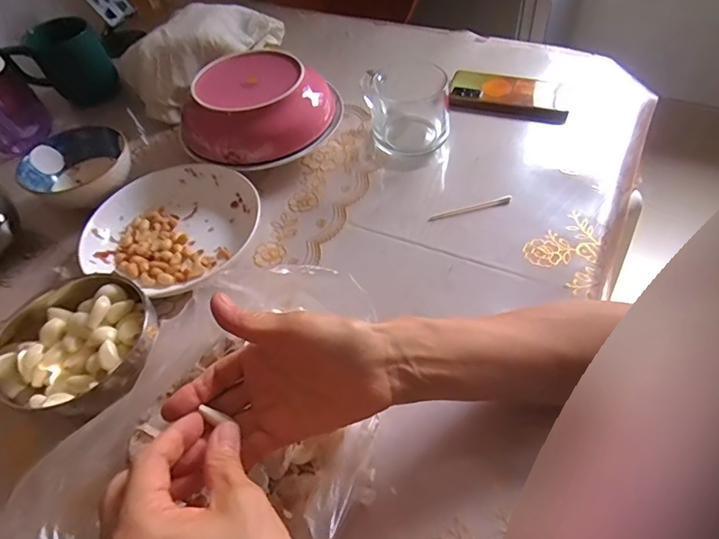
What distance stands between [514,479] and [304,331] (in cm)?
20.1

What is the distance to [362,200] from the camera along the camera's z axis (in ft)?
1.67

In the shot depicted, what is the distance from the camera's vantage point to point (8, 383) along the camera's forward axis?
0.38m

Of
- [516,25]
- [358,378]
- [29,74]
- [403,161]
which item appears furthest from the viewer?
[516,25]

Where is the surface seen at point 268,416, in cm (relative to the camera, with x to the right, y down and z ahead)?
(-5.8, 9.6, 30.1)

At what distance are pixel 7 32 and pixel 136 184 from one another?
0.47 metres

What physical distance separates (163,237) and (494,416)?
37.5cm

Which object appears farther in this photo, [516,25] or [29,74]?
[516,25]

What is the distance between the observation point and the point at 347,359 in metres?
0.27

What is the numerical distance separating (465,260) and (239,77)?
0.34m

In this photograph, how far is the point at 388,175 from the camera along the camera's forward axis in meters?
0.53

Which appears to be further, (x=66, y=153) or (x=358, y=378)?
(x=66, y=153)

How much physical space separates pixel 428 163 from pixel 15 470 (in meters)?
0.49

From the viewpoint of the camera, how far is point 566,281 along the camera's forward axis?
41.7cm

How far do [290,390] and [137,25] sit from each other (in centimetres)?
85.0

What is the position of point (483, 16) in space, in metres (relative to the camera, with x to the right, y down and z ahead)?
(0.364, -0.737, 1.295)

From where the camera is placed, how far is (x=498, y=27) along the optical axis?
128.3 cm

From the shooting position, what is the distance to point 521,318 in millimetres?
323

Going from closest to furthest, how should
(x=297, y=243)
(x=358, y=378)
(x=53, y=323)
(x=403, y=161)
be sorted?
(x=358, y=378), (x=53, y=323), (x=297, y=243), (x=403, y=161)

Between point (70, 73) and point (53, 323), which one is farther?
point (70, 73)

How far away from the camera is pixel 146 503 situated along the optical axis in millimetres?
206

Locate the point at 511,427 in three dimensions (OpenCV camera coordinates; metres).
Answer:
(0.121, 0.126, 0.352)

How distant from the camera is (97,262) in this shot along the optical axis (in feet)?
1.55
